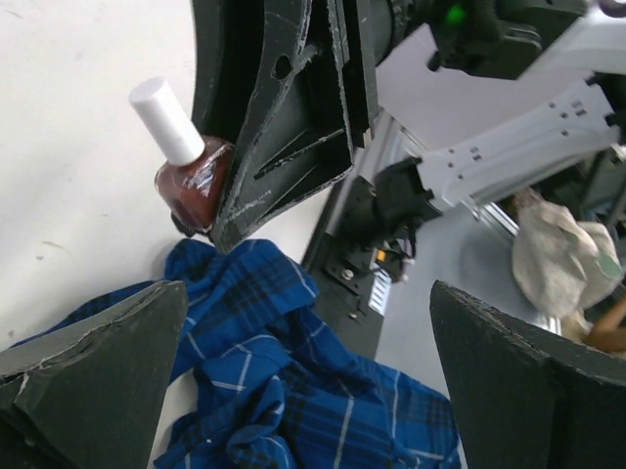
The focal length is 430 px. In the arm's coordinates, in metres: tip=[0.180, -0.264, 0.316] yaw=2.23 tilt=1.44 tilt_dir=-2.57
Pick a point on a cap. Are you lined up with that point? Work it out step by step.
Cap: at (153, 98)
Spot straight below the gripper: (106, 404)
Offset right in the image ≈ -0.065 m (measured parallel to the ground, though from here the point appears right of the landing spot)
Offset up in the image ≈ 0.057 m
Image right, in the arm's axes = (cos(yaw), sin(yaw)) = (cos(2.23), sin(2.23)) = (-0.612, 0.790)
Image up, in the arm's axes = (-sin(yaw), cos(yaw)) = (-0.790, -0.612)
Move = offset right · image right + offset up · image up = -0.065 · (-0.612, 0.790) + 0.057 · (-0.790, -0.612) = (-0.005, -0.086) m
Target = tip + move = (0.180, -0.264) + (-0.005, -0.086) = (0.175, -0.350) m
Length of the move = √((-0.005)² + (-0.086)²) = 0.086 m
Lined up (within 0.02 m)? 0.086 ≥ 0.02, so no
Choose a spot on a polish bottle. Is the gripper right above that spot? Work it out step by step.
Polish bottle: at (190, 180)
Spot straight below the gripper: (106, 404)
Offset right in the image ≈ -0.041 m (measured parallel to the ground, though from here the point appears right of the landing spot)
Offset up in the image ≈ 0.043 m
Image right, in the arm's axes = (cos(yaw), sin(yaw)) = (cos(2.23), sin(2.23)) = (-0.612, 0.790)
Image up, in the arm's axes = (-sin(yaw), cos(yaw)) = (-0.790, -0.612)
Move = offset right · image right + offset up · image up = -0.041 · (-0.612, 0.790) + 0.043 · (-0.790, -0.612) = (-0.009, -0.059) m
Target = tip + move = (0.180, -0.264) + (-0.009, -0.059) = (0.171, -0.323) m
Length of the move = √((-0.009)² + (-0.059)²) = 0.060 m
Lined up (within 0.02 m)? 0.060 ≥ 0.02, so no
